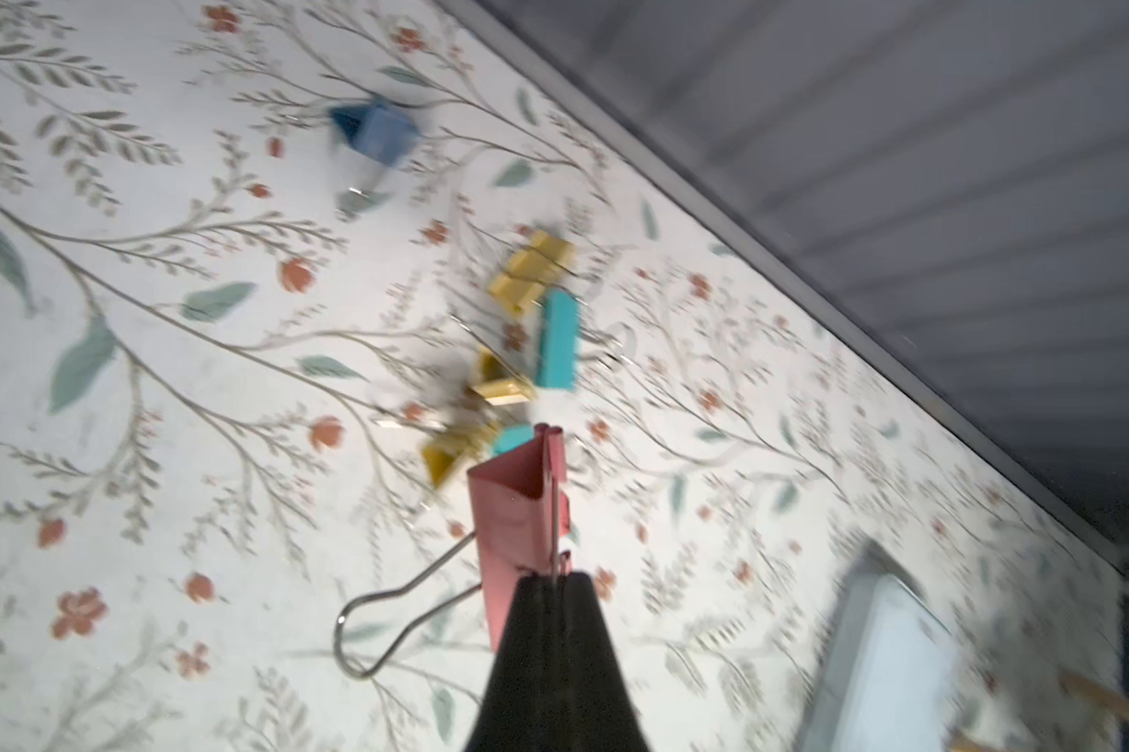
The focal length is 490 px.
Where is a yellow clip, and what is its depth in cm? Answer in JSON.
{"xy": [535, 267], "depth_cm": 27.8}
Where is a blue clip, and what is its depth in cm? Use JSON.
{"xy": [559, 303], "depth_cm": 26.7}
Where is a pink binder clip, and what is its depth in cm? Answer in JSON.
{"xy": [521, 512], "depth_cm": 11.7}
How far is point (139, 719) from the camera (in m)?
0.191
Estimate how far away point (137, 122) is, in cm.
22.2
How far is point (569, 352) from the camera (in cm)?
26.8
